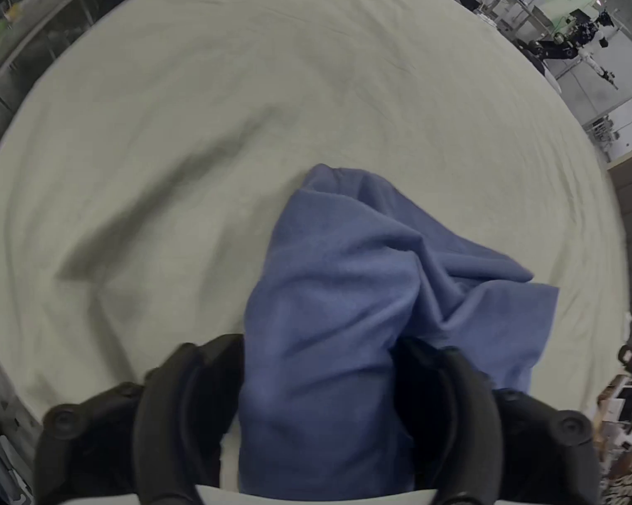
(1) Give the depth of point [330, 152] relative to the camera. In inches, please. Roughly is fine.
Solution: I'd estimate 5 in.
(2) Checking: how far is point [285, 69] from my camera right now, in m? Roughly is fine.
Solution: Its depth is about 0.14 m.
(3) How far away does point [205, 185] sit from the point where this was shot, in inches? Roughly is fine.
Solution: It's about 4 in away.
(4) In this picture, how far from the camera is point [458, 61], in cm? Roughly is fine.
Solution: Depth: 21 cm.
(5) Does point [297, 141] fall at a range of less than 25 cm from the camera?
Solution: yes
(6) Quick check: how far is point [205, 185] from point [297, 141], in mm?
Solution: 60 mm
